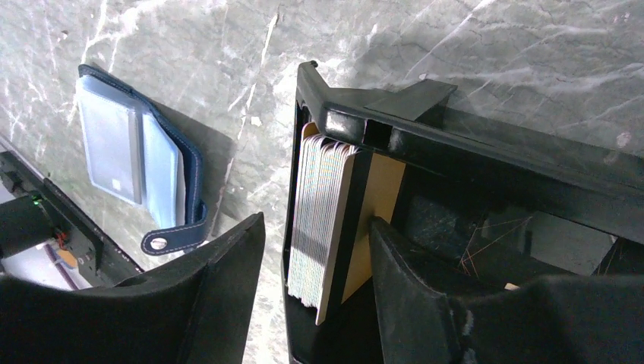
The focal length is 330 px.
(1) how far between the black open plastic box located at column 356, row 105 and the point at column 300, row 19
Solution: about 10.2 cm
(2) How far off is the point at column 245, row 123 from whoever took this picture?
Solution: about 21.1 cm
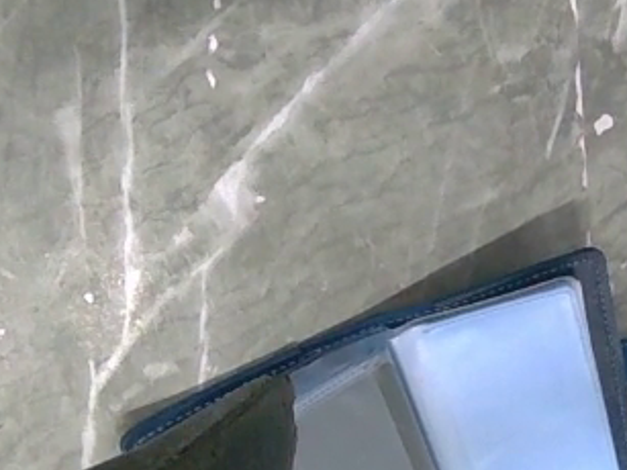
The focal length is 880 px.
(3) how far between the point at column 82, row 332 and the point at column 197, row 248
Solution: about 3.8 cm
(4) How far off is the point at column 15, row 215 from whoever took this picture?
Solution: about 24.4 cm
